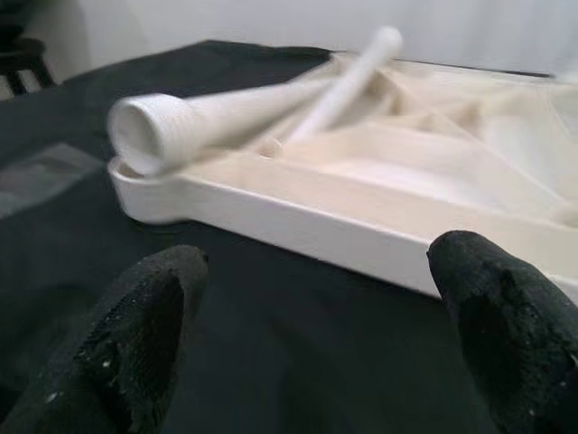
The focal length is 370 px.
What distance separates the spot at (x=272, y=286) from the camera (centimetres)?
19.6 cm
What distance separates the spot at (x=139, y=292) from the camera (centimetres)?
7.0 cm
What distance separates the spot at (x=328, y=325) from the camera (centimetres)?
17.6 cm
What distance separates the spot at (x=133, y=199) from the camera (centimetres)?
23.2 cm
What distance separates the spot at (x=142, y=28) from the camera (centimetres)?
87.5 cm
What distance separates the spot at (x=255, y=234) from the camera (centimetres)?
22.2 cm
